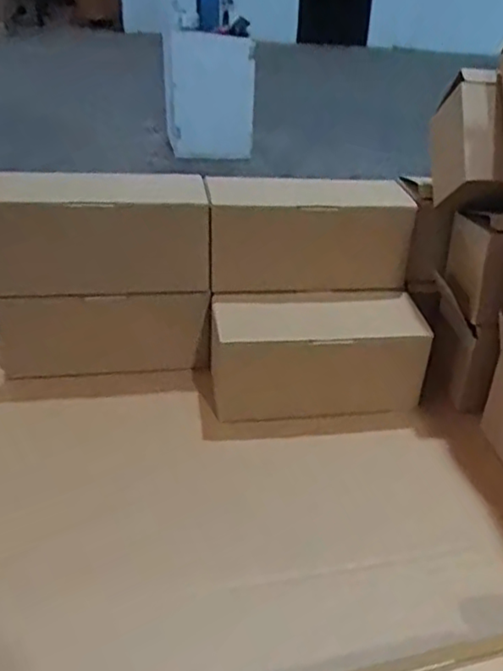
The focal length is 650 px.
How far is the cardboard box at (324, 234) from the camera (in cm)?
70.3
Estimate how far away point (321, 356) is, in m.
0.636
